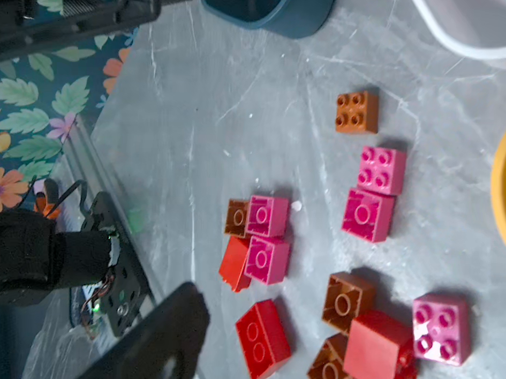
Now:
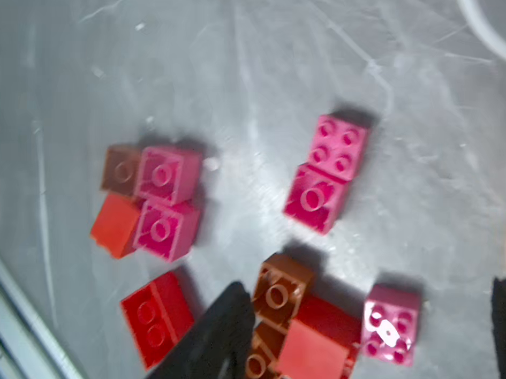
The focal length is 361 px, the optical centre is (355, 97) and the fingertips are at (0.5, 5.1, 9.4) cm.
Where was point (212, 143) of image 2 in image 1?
[296, 189]
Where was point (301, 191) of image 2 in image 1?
[353, 209]
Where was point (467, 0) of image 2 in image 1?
[433, 25]
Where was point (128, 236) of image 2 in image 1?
[242, 269]
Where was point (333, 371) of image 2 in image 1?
[388, 367]
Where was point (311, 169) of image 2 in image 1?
[359, 189]
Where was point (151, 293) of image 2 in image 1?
[255, 314]
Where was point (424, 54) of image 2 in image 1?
[439, 84]
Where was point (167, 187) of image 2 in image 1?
[265, 223]
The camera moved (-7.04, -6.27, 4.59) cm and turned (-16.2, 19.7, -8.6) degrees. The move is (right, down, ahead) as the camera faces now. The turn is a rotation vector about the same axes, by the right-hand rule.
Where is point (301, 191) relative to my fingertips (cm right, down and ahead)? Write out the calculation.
Match in image 1: (353, 209)
Lens distortion: small
Without the rotation = (353, 209) rotated by (16.2, -19.7, 8.6) degrees = (216, 96)
Parallax in y = 96 − 191 = -95 px
Pixels from centre = 96 − 97 = -1 px
Depth = (focal length × move down − pixels from centre × move ahead) ÷ parallax = (361 × (-6.27) − (-1) × 4.59) ÷ (-95) = (-2263.47 − (-4.59)) ÷ (-95) = -2258.88 ÷ (-95) = 23.8 cm
Right of the camera ≈ -3.6 cm
Down from the camera ≈ 5.8 cm
From the fingertips = (right, down, depth) − fingertips = (-3.6, 5.8, 23.8) − (0.5, 5.1, 9.4) = (-4.1, 0.7, 14.4) cm
Between the fingers? no
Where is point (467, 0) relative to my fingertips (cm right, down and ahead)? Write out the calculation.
Match in image 1: (433, 25)
Lens distortion: small
Without the rotation = (433, 25) rotated by (16.2, -19.7, 8.6) degrees = (327, -84)
Parallax in x = 327 − 467 = -140 px
Pixels from centre = 327 − 355 = -28 px
Depth = (focal length × move right − pixels from centre × move ahead) ÷ parallax = (361 × (-7.04) − (-28) × 4.59) ÷ (-140) = (-2541.44 − (-128.52)) ÷ (-140) = -2412.92 ÷ (-140) = 17.2 cm
Right of the camera ≈ 5.3 cm
Down from the camera ≈ -4.3 cm
From the fingertips = (right, down, depth) − fingertips = (5.3, -4.3, 17.2) − (0.5, 5.1, 9.4) = (4.8, -9.4, 7.8) cm
Between the fingers? no
